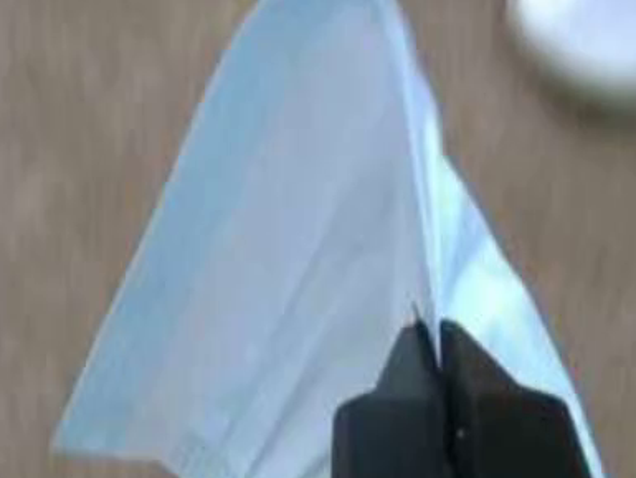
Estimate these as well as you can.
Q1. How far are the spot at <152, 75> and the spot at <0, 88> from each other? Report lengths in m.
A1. Around 0.076 metres

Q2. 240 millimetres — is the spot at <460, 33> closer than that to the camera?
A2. Nope

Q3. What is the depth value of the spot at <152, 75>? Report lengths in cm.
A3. Around 42.4 centimetres

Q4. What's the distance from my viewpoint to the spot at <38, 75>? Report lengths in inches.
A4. Around 16.7 inches

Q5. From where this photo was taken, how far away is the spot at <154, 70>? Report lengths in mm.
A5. Around 427 millimetres

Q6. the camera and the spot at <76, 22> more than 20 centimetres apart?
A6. Yep

